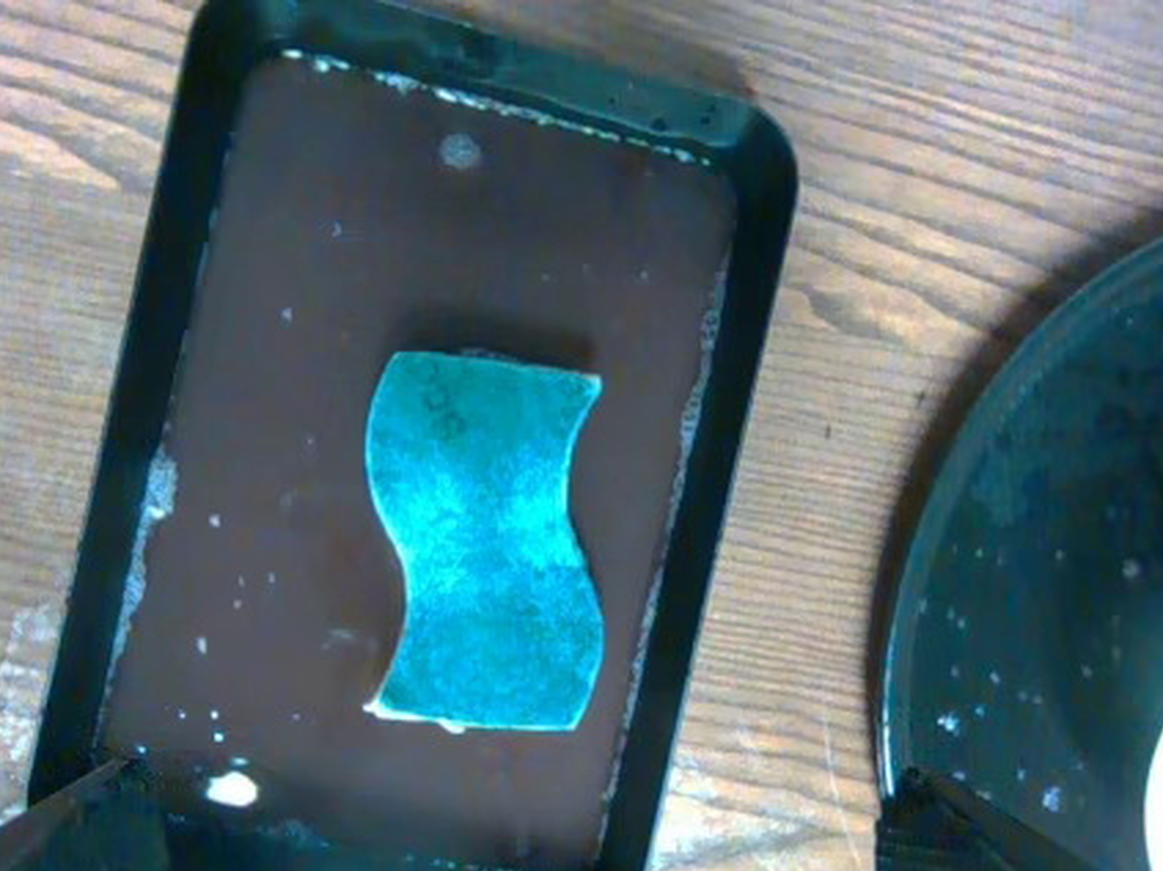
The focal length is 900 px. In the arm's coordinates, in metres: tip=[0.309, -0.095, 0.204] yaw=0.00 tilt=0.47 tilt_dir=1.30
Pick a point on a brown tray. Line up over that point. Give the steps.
Brown tray: at (298, 303)
Where the gripper would land: (434, 591)
Gap right in the image ≈ -0.046 m
Gap up in the image ≈ 0.096 m
Image right, in the arm's axes = (cos(yaw), sin(yaw)) = (cos(0.00), sin(0.00)) = (1.000, 0.000)
Image up, in the arm's axes = (-sin(yaw), cos(yaw)) = (0.000, 1.000)
Move = gap right × image right + gap up × image up = -0.046 × (1.000, 0.000) + 0.096 × (0.000, 1.000) = (-0.046, 0.096) m
New position = tip + move = (0.309, -0.095) + (-0.046, 0.096) = (0.263, 0.001) m
Length of the move = √((-0.046)² + 0.096²) = 0.106 m
Lined up before the move (within 0.02 m)? 0.106 ≥ 0.02, so no
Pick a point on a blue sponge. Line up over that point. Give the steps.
Blue sponge: at (485, 539)
Where the gripper would land: (434, 591)
Gap right in the image ≈ 0.016 m
Gap up in the image ≈ 0.018 m
Image right, in the arm's axes = (cos(yaw), sin(yaw)) = (cos(0.00), sin(0.00)) = (1.000, 0.000)
Image up, in the arm's axes = (-sin(yaw), cos(yaw)) = (0.000, 1.000)
Move = gap right × image right + gap up × image up = 0.016 × (1.000, 0.000) + 0.018 × (0.000, 1.000) = (0.016, 0.018) m
New position = tip + move = (0.309, -0.095) + (0.016, 0.018) = (0.325, -0.077) m
Length of the move = √(0.016² + 0.018²) = 0.024 m
Lined up before the move (within 0.02 m)? 0.024 ≥ 0.02, so no
